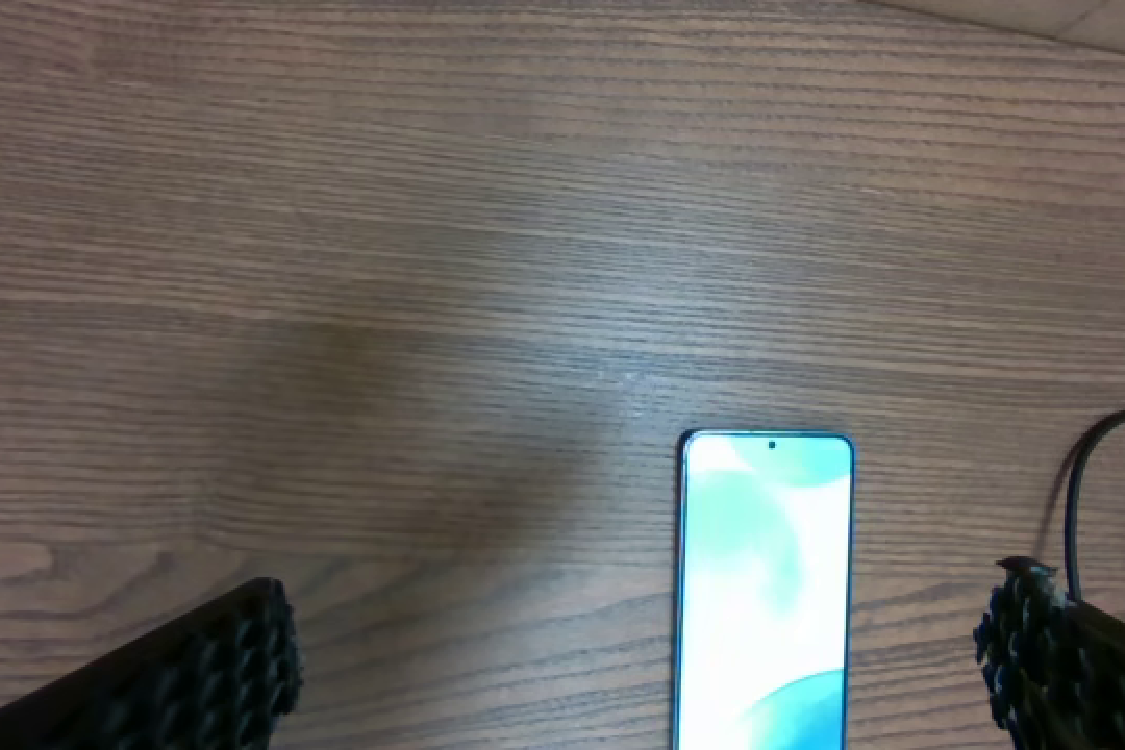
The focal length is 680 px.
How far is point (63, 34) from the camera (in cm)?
24.3
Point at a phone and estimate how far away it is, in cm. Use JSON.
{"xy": [769, 480], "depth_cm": 28.0}
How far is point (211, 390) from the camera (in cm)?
25.3
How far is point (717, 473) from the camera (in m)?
0.28
